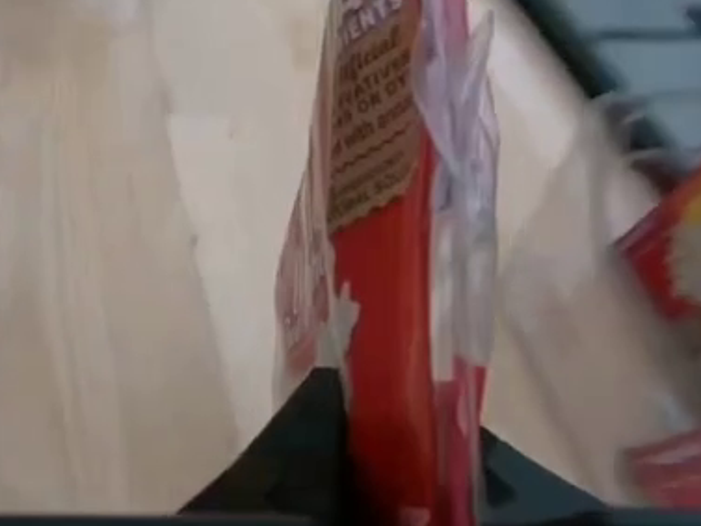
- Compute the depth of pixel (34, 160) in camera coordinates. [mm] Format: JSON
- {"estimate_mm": 301}
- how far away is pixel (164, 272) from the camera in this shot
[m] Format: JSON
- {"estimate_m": 0.283}
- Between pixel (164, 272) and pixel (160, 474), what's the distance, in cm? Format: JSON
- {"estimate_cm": 9.8}
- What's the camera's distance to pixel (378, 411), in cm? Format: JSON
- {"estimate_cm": 8.0}
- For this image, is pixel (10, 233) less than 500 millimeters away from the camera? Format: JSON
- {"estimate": true}
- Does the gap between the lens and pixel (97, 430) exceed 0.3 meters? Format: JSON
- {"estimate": false}
